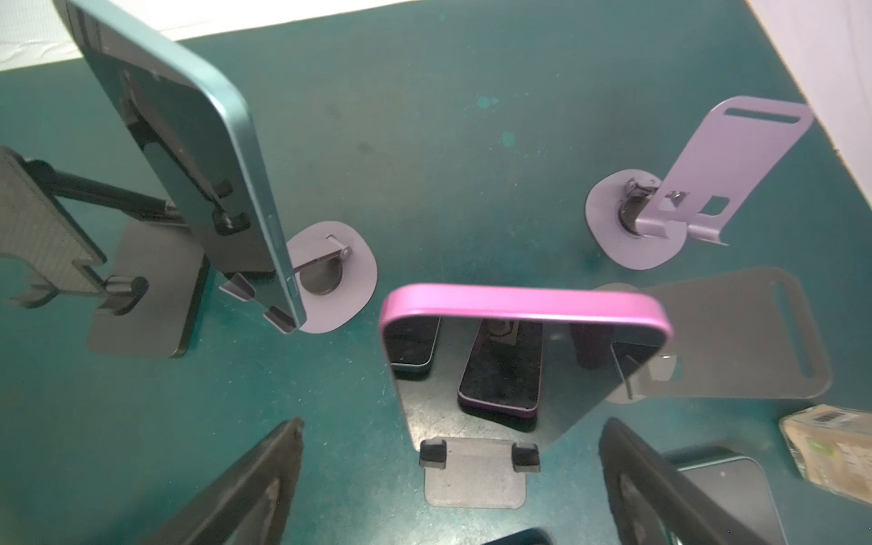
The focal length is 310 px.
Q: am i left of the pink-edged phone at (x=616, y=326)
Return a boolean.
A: True
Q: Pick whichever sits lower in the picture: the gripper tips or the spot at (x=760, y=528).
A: The spot at (x=760, y=528)
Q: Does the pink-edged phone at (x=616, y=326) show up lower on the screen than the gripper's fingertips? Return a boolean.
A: False
